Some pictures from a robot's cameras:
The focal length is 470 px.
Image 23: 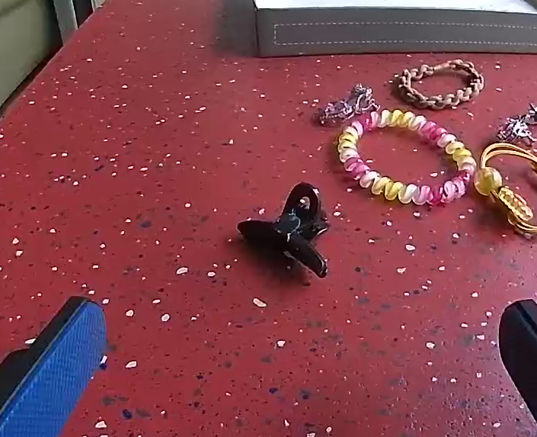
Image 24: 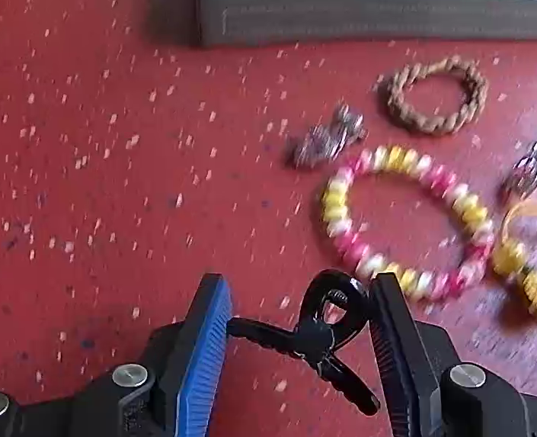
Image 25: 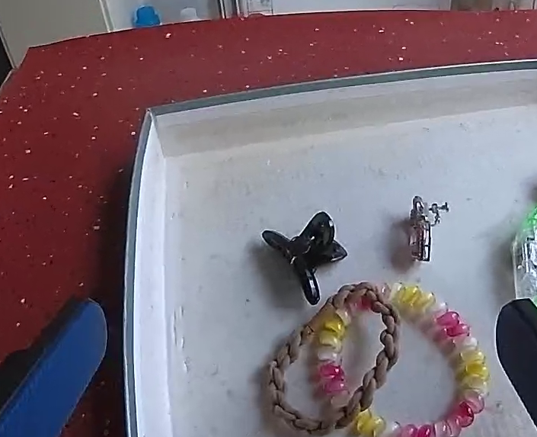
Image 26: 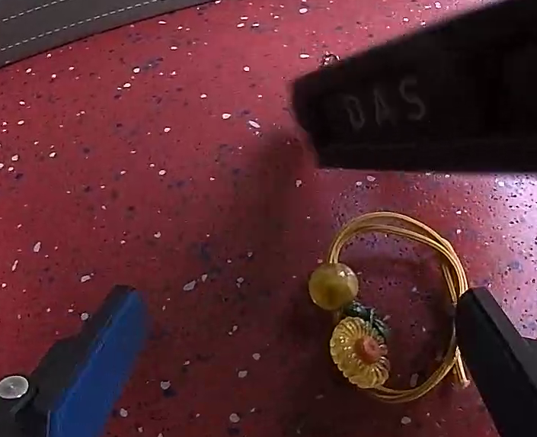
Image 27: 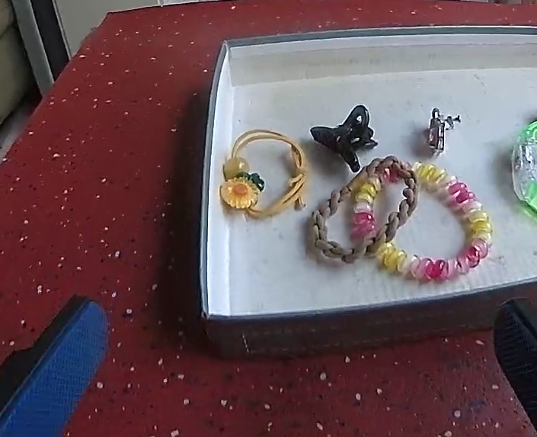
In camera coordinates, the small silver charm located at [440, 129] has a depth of 25 centimetres.
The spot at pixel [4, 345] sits 20 centimetres from the camera.
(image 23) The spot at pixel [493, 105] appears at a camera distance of 27 centimetres.
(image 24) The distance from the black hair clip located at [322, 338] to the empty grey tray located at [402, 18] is 20 centimetres.
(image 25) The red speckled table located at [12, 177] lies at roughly 28 centimetres from the camera.
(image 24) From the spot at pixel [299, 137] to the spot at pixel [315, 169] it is 2 centimetres.
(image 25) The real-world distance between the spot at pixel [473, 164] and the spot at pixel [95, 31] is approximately 88 centimetres.
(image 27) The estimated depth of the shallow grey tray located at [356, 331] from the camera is 17 centimetres.
